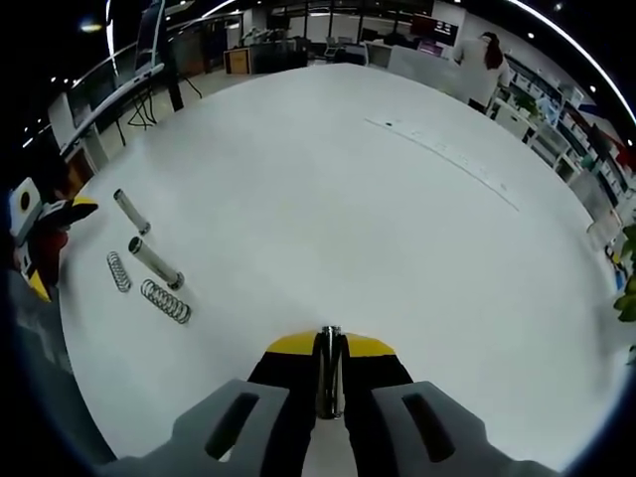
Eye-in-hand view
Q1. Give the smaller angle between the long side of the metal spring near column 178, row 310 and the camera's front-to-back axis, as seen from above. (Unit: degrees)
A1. 73°

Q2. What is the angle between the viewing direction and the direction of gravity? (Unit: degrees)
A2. 34°

